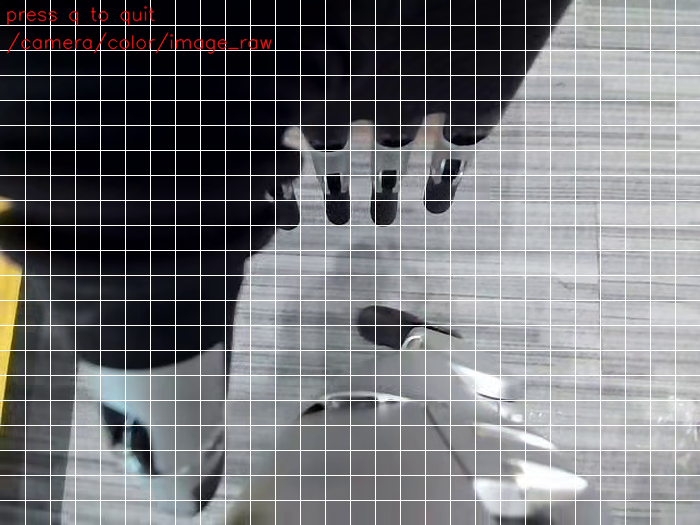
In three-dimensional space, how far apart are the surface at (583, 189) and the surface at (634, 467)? 46.6cm.
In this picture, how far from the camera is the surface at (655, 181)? 59.5cm.
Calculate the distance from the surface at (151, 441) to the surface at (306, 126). 8.9cm.
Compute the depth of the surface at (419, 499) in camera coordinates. 11.5cm.
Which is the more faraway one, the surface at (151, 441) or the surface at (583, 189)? The surface at (583, 189).
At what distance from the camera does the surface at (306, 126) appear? 9.4cm.
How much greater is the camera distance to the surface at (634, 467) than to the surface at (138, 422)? 46.9cm.
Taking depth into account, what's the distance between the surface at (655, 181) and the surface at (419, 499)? 76.2cm.
